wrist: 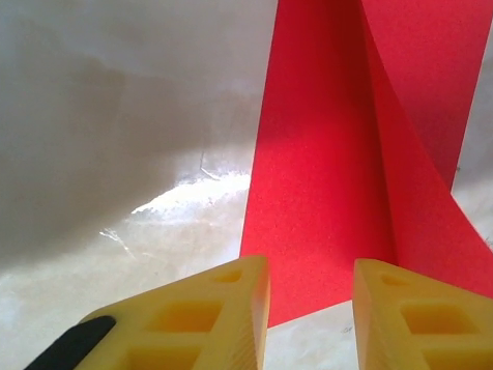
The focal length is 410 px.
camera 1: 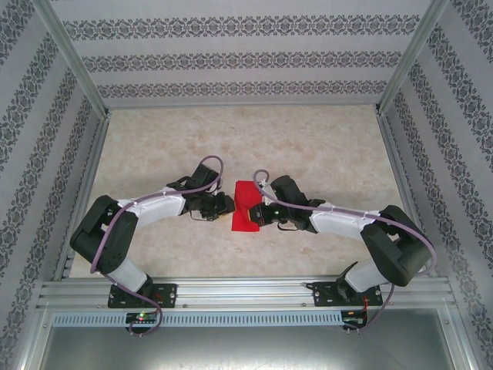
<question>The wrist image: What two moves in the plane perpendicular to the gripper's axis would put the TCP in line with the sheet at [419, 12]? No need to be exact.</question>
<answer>Right: 37 millimetres; up: 46 millimetres.</answer>
